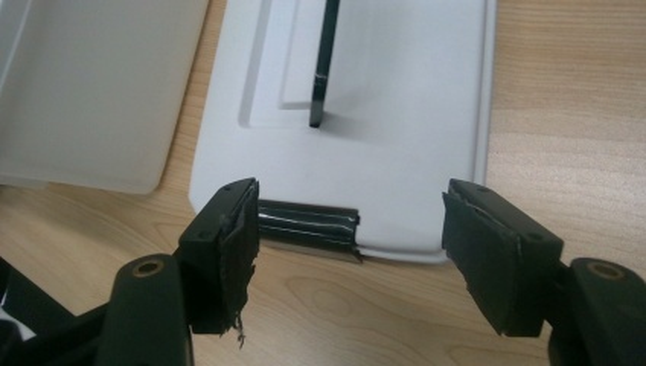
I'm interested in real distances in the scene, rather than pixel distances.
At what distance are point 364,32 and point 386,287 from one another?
0.478 feet

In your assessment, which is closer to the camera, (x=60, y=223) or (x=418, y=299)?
(x=418, y=299)

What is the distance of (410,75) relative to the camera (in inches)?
6.84

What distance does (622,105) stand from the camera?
0.157 m

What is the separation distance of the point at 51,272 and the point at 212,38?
0.861ft

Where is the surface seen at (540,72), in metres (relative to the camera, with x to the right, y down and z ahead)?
(0.115, -0.059, 0.173)

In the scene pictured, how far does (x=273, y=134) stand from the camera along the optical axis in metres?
0.201

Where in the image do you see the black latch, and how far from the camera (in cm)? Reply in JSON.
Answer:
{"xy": [308, 223], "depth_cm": 17.8}

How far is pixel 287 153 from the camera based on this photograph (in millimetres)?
194

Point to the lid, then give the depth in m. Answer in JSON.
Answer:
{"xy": [396, 115], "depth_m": 0.172}

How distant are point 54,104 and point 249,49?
11.9 centimetres

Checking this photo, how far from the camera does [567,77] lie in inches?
6.59

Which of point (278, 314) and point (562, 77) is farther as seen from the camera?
point (278, 314)

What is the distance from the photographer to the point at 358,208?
0.171 m

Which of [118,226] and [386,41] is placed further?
[118,226]

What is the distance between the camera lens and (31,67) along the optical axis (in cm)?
17.7

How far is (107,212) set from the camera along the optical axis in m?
0.289

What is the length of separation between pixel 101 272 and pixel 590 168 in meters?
0.349

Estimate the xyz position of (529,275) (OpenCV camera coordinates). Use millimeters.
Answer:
(43, 19, 68)
